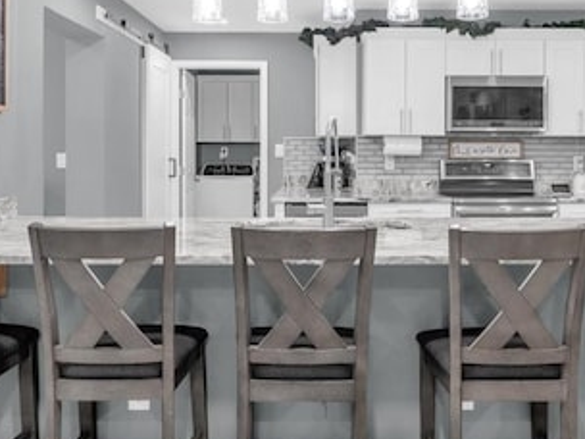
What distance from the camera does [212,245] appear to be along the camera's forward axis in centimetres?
260

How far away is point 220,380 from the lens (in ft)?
9.45

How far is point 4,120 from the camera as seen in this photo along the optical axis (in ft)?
11.8

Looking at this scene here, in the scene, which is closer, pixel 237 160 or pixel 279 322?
pixel 279 322

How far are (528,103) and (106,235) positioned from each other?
4.29m

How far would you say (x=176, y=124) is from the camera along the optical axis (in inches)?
280

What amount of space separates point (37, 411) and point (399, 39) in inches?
154

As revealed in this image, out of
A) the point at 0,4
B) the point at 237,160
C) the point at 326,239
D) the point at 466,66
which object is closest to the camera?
the point at 326,239

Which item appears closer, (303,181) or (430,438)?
(430,438)

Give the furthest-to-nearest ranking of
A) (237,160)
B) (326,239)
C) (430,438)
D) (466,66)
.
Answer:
(237,160)
(466,66)
(430,438)
(326,239)

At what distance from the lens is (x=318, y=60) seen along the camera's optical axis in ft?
19.7

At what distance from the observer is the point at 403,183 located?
20.2 ft

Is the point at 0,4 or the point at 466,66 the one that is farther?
the point at 466,66

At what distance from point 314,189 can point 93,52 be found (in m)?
1.95

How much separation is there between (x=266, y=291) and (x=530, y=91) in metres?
3.65

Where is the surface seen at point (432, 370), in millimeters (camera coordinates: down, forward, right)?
(485, 2568, 451)

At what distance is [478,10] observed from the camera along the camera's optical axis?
276 centimetres

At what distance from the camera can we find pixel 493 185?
6026 millimetres

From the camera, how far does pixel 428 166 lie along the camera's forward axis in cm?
615

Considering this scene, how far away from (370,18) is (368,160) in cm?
112

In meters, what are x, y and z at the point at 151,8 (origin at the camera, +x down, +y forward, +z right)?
(-1.59, 5.87, -1.06)

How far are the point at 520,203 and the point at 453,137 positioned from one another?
31.8 inches

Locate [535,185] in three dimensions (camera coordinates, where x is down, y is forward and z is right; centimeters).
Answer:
(-26, 606, 189)
